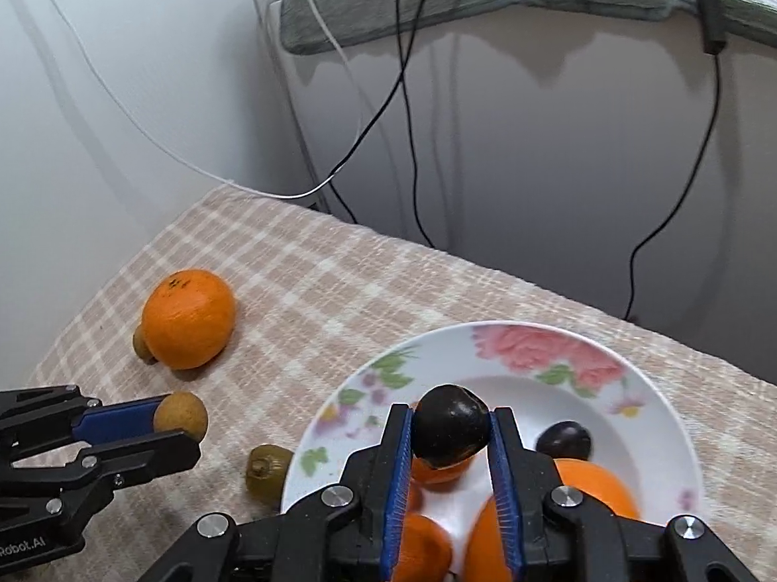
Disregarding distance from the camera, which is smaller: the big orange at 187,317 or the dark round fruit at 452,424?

the dark round fruit

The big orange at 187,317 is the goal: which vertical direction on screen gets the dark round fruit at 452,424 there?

up

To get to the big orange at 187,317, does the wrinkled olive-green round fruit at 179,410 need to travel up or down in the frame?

up

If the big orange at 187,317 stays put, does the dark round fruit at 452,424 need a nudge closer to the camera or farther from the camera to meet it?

farther

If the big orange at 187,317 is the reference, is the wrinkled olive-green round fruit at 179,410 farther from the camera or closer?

closer

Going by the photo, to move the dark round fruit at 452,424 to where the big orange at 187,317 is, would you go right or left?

left

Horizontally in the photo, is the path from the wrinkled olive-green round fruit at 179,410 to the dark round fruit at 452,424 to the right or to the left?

right

